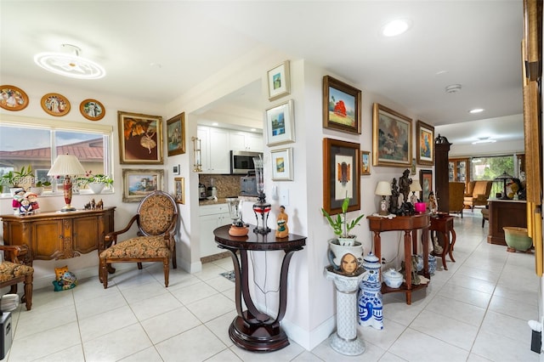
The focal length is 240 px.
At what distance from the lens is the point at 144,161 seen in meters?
3.60

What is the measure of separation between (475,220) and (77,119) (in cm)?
944

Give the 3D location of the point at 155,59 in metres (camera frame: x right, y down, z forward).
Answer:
(-1.13, -1.18, 2.38)

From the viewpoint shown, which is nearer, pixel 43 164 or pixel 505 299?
pixel 505 299

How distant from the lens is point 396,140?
2.97m

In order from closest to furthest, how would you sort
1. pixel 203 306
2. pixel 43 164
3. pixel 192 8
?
pixel 192 8
pixel 203 306
pixel 43 164

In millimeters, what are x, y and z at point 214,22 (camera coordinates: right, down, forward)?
(-429, -1185, 1819)

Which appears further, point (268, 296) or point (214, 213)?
point (214, 213)

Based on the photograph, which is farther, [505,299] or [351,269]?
[505,299]

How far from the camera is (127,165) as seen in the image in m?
3.53

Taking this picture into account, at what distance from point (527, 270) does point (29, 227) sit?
612 centimetres

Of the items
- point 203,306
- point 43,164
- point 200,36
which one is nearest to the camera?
point 200,36

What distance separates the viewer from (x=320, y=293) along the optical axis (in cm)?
195

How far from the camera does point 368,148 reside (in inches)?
101

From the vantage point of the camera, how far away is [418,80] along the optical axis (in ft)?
7.61

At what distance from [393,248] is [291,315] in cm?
172

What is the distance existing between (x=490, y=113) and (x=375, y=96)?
224 centimetres

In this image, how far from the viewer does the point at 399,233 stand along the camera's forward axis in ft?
10.2

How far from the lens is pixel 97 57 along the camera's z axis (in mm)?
2316

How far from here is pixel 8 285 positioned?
233 centimetres

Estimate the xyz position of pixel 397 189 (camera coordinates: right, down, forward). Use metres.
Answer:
(1.45, 0.10, 2.82)

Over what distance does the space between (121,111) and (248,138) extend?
2080 mm

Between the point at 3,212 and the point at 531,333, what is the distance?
5.16 meters
